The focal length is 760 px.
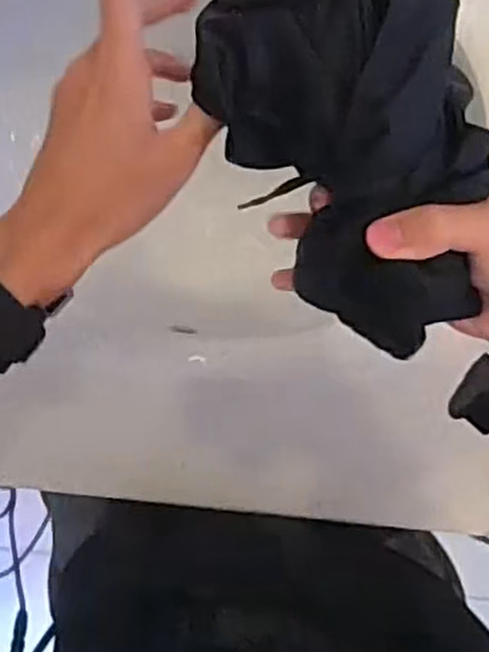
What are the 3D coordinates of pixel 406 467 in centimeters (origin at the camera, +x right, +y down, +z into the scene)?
(11.7, 10.3, 62.9)

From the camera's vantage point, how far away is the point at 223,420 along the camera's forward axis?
62.8 cm

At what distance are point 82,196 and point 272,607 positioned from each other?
291 millimetres

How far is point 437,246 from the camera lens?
0.359 metres

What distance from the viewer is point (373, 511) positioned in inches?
24.30

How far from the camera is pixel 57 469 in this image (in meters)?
0.597

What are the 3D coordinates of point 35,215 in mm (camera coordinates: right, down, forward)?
(-97, -51, 341)

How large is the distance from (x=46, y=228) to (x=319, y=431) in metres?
0.343

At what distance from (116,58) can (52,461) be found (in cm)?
35.8

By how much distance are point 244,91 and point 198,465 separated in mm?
352

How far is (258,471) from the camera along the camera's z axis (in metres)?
0.622

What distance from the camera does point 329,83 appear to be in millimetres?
334

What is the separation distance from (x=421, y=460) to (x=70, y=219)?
0.386 meters

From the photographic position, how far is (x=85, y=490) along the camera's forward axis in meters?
0.601

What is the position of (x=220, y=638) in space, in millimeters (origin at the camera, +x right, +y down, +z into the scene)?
(-18, 179, 479)

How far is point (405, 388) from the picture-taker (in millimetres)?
627

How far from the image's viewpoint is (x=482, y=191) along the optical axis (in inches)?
14.63
